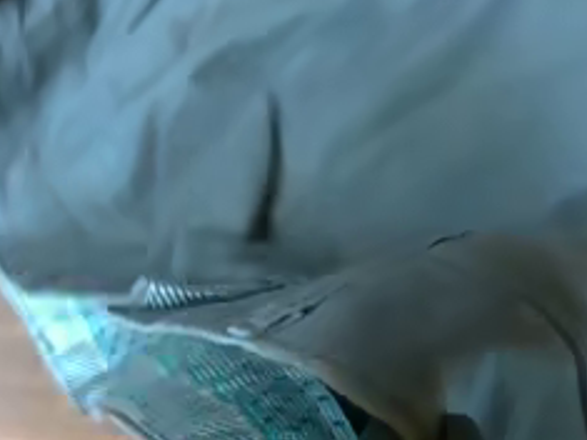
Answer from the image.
<question>i need the depth for pixel x=1, y=221</question>
<answer>Somewhere near 36.4 centimeters.</answer>
<question>i need the depth for pixel x=300, y=213</question>
<answer>Somewhere near 39.8 centimeters.</answer>
<question>i need the depth for pixel x=226, y=66</question>
<answer>Somewhere near 37.7 centimeters.</answer>
<question>i need the depth for pixel x=56, y=346</question>
<answer>Somewhere near 38.1 centimeters.</answer>
<question>i need the depth for pixel x=251, y=36</question>
<answer>Somewhere near 37.4 centimeters.</answer>
<question>i need the depth for pixel x=555, y=73</question>
<answer>Somewhere near 42.2 centimeters.</answer>
<question>Distance of pixel x=83, y=243 from the lens?</question>
<answer>Somewhere near 37.3 centimeters.</answer>
